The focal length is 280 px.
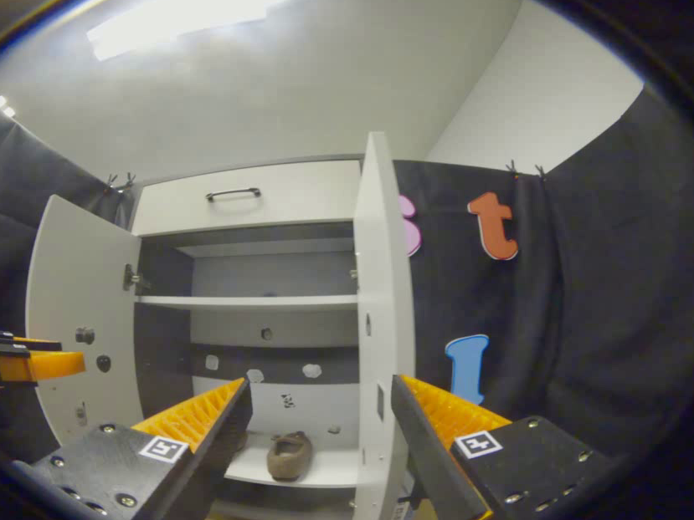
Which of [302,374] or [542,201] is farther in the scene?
[542,201]

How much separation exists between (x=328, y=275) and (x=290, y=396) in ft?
1.30

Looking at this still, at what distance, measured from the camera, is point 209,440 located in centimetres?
7.0

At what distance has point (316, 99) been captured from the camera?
1462 millimetres

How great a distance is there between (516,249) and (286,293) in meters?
0.72

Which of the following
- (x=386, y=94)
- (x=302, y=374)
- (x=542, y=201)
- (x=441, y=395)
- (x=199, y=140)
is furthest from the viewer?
(x=199, y=140)

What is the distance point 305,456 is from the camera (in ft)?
1.40

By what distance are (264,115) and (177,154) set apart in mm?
865

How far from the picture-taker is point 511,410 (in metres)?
0.62

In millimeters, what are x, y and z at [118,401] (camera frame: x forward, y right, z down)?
(292, -418, 302)

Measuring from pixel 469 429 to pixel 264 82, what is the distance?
1.85m

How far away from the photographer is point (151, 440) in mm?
54

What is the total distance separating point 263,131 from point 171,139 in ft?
2.48

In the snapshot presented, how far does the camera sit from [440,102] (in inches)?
58.00

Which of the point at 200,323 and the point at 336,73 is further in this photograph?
the point at 336,73

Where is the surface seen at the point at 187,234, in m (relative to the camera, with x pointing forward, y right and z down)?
(0.457, -0.309, -0.060)

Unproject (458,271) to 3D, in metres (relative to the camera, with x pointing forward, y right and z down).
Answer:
(0.747, 0.331, 0.035)

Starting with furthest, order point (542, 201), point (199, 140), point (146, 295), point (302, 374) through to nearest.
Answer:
point (199, 140), point (542, 201), point (302, 374), point (146, 295)

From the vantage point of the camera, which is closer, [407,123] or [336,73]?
[336,73]

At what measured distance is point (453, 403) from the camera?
10.4cm

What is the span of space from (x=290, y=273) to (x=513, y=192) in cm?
82.9

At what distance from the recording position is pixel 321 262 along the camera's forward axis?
714mm

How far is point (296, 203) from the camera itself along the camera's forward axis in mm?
465
